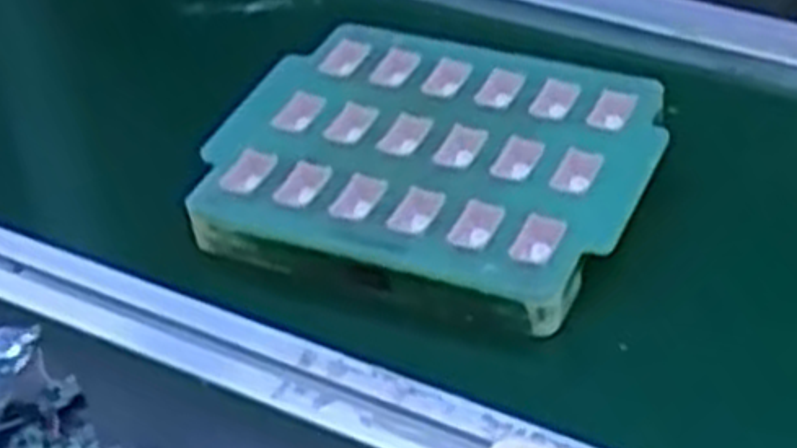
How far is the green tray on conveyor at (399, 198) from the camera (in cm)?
67.0
